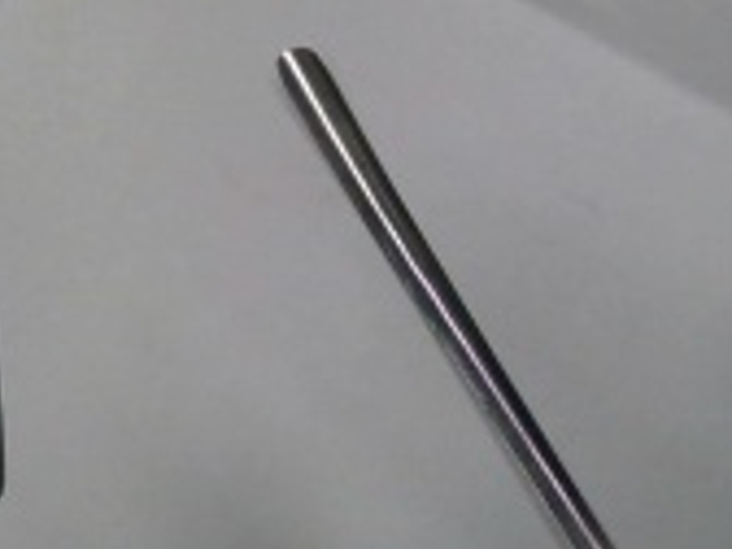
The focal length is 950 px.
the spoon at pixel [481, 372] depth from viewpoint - 156 mm
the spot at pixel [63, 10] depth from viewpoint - 233 mm
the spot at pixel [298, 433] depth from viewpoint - 154 mm
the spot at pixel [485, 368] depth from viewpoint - 157 mm
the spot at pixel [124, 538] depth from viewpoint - 146 mm
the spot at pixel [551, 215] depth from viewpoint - 175 mm
